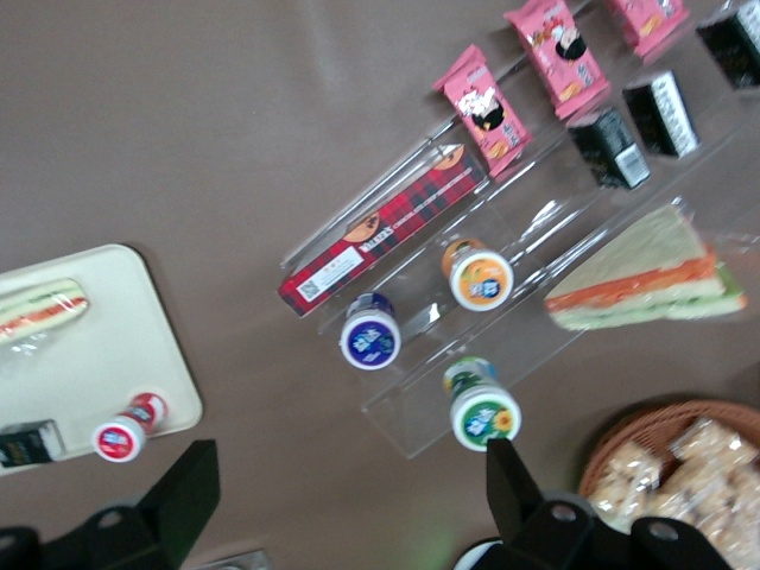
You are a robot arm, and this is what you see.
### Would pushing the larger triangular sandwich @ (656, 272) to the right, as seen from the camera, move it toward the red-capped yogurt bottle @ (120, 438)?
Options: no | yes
no

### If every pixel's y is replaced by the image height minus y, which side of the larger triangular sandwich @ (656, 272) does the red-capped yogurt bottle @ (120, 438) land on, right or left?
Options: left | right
left

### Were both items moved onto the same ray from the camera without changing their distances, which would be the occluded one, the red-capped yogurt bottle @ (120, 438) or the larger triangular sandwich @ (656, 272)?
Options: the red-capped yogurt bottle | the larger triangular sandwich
the red-capped yogurt bottle

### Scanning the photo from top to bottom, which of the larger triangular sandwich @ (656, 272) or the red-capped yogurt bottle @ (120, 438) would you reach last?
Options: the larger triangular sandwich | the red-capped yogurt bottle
the red-capped yogurt bottle

